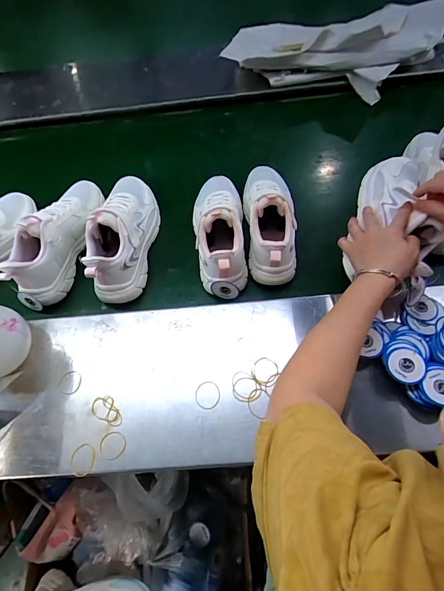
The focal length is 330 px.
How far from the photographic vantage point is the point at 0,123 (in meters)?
0.851

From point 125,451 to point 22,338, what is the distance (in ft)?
0.763

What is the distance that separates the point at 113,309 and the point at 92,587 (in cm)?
51.6

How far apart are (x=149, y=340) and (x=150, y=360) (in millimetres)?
34

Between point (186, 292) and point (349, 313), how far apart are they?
0.291 m

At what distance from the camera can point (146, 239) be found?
2.030 ft

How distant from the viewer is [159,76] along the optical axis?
2.851ft

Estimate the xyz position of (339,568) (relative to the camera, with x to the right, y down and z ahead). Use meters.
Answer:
(0.049, 0.115, 0.140)

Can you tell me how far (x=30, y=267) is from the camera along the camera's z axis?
1.755 ft

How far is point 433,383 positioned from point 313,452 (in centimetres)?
28.0

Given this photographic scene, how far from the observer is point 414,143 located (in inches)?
23.84

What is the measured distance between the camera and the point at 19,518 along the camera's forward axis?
1.022m

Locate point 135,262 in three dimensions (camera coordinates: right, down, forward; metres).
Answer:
(-0.146, -0.056, 0.561)

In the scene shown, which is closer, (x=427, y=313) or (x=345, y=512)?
(x=345, y=512)

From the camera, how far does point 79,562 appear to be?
74.4 cm

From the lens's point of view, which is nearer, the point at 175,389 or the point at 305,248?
the point at 175,389

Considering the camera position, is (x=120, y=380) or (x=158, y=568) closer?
(x=120, y=380)

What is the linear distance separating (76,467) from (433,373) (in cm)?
48.2

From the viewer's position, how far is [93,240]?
1.841 feet

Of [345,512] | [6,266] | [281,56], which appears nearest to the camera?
[345,512]

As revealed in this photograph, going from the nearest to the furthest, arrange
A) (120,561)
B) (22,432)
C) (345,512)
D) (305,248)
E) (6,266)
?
1. (345,512)
2. (22,432)
3. (6,266)
4. (305,248)
5. (120,561)

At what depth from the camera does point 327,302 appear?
1.716ft

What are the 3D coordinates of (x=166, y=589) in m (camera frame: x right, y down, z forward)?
(-0.104, 0.554, 0.627)
